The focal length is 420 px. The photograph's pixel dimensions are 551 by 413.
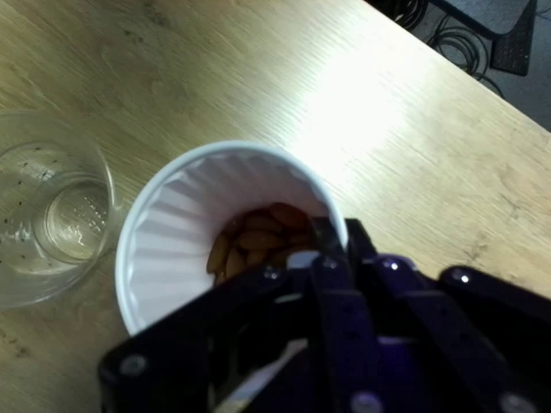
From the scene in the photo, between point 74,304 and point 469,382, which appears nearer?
point 469,382

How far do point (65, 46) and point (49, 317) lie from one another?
0.213 meters

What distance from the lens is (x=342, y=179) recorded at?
34.9 cm

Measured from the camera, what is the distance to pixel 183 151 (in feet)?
1.090

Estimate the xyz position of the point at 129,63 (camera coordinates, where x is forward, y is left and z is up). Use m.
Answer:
(0.333, 0.118, 0.115)

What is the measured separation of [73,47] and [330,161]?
0.227 metres

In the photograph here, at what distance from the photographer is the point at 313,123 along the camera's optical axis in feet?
1.147

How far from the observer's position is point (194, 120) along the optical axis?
336 mm

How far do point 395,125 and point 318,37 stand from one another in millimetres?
99

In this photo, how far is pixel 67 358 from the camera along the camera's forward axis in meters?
0.306

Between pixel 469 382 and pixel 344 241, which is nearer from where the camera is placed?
pixel 469 382

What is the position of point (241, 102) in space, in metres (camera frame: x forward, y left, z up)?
(0.343, 0.028, 0.085)

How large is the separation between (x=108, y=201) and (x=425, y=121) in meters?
0.269

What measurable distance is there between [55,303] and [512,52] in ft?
5.266

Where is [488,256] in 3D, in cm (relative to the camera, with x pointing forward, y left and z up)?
(36.2, -17.7, -4.2)

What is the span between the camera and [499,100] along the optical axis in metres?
0.374

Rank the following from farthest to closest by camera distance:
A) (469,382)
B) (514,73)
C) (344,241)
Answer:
(514,73)
(344,241)
(469,382)

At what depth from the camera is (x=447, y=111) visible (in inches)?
14.47

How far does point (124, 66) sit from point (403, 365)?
31.9cm

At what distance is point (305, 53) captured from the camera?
1.163 feet

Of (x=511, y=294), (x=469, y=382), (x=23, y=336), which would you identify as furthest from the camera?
(x=23, y=336)

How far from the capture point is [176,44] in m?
0.341

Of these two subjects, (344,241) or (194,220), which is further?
(194,220)
